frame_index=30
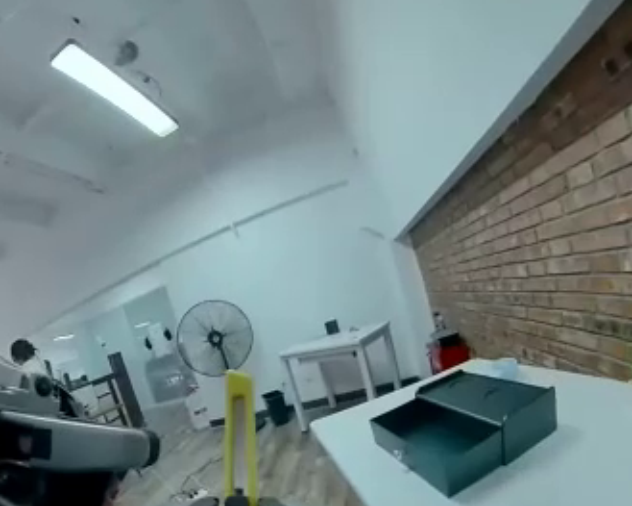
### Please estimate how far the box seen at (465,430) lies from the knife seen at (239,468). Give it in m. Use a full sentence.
Measured point to point, the box seen at (465,430) and the knife seen at (239,468) are 0.51 metres apart.

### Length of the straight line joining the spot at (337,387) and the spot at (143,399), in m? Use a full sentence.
The segment joining the spot at (337,387) and the spot at (143,399) has a length of 2.43 metres.

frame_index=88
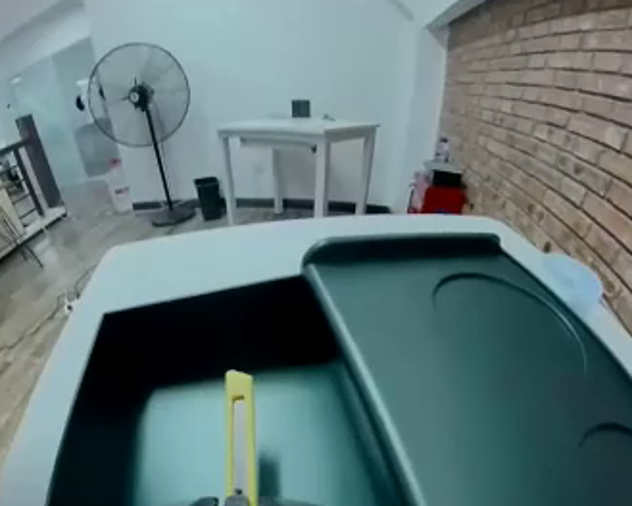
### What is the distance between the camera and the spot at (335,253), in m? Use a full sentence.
The spot at (335,253) appears at a camera distance of 0.16 metres.

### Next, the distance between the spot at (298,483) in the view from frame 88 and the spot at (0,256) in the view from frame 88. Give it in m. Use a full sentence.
Taking depth into account, the spot at (298,483) in the view from frame 88 and the spot at (0,256) in the view from frame 88 are 3.16 metres apart.

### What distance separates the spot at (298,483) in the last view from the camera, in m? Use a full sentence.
The spot at (298,483) in the last view is at a depth of 0.11 metres.

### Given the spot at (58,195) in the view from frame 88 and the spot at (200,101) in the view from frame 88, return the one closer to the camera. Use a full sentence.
Of the two, the spot at (58,195) in the view from frame 88 and the spot at (200,101) in the view from frame 88, the one nearest the camera is the spot at (200,101) in the view from frame 88.

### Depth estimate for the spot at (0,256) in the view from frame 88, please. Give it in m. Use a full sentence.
The distance from the camera to the spot at (0,256) in the view from frame 88 is 1.71 metres.

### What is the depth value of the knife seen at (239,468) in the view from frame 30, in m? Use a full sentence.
The knife seen at (239,468) in the view from frame 30 appears at a camera distance of 0.09 metres.

